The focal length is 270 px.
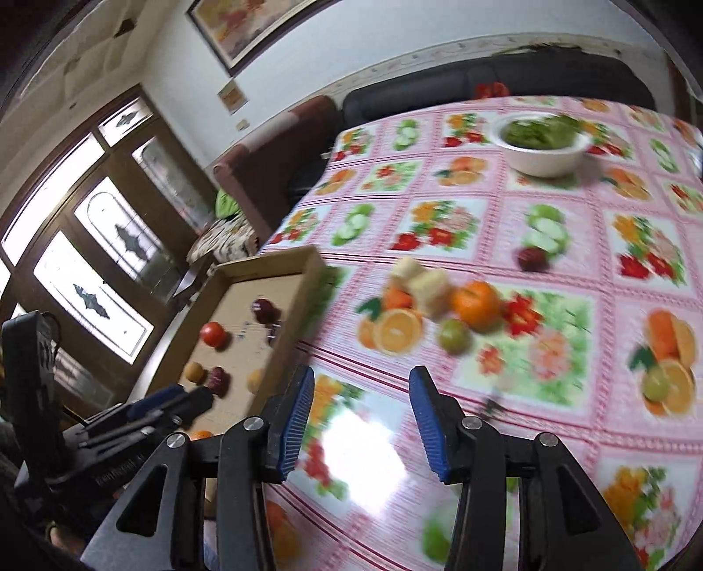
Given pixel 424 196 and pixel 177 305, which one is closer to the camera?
pixel 424 196

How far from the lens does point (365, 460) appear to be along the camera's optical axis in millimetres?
167

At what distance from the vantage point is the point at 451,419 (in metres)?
0.081

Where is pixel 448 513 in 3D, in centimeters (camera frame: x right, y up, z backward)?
(5.5, -12.8, -12.0)

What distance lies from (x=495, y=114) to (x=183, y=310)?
10.607ft

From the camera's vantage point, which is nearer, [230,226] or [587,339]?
[587,339]

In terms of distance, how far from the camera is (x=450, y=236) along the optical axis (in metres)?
0.272

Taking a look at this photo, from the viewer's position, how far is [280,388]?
0.234m

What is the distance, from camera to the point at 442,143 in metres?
0.393

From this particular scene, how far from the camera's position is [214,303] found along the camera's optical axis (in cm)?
38.2

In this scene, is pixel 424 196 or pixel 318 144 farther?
pixel 318 144

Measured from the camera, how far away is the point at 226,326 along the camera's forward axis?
0.336 metres

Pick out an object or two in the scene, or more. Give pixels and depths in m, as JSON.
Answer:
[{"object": "dark red fruit", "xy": [532, 259], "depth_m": 0.193}, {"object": "small green fruit", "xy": [454, 336], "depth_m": 0.185}, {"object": "shallow cardboard tray", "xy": [303, 281], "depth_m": 0.270}]

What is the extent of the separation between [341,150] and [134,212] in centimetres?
288.5

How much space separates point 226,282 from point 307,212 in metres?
0.186

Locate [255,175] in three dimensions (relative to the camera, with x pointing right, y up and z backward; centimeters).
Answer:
(-53.5, 65.4, -121.7)

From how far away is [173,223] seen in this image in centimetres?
247.8

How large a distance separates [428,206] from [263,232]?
133.2 cm
